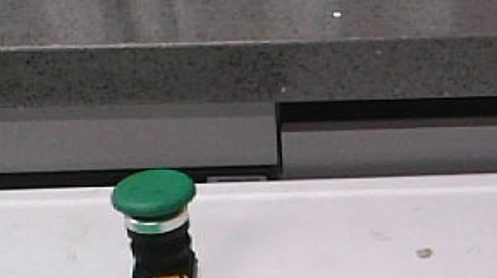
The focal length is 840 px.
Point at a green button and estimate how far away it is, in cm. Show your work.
Location: (153, 194)
Edges: (112, 194), (193, 194)
Size in pixels = 193 - 112 = 81 px
Actual size ~ 3.7 cm
Depth = focal length * actual size / size in pixels = 840 * 3.7 / 81 = 38.4 cm
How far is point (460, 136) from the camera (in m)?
0.554
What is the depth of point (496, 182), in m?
0.547
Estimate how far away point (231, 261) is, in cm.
47.8
